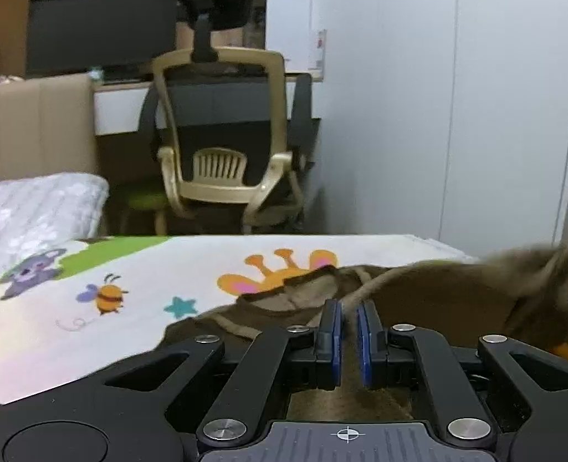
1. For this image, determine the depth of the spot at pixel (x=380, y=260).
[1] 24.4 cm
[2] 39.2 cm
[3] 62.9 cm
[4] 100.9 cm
3
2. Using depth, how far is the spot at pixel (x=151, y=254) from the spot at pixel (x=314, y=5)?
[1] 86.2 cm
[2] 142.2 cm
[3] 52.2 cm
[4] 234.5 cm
2
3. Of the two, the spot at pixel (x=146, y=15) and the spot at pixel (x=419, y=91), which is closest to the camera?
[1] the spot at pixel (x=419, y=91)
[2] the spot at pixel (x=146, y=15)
1
